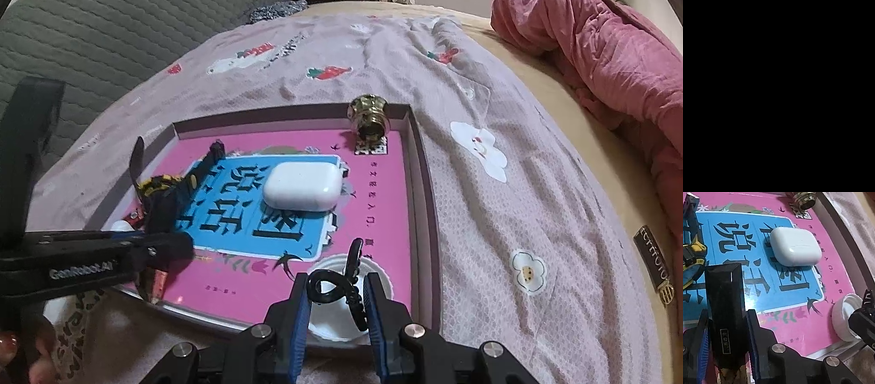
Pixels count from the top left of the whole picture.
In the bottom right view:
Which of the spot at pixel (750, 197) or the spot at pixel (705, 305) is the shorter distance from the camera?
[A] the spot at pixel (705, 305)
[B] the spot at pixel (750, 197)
[A] the spot at pixel (705, 305)

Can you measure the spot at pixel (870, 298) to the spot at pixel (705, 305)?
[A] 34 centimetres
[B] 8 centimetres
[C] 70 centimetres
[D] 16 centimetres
[D] 16 centimetres

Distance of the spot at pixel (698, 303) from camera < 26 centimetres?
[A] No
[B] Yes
[B] Yes

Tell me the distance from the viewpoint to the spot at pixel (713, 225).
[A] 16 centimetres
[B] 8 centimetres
[A] 16 centimetres

